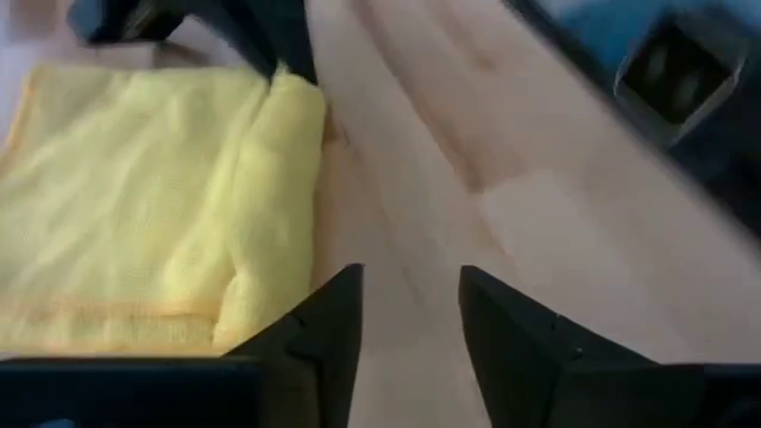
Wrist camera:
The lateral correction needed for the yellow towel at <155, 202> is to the left.
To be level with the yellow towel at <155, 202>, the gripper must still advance 7 cm.
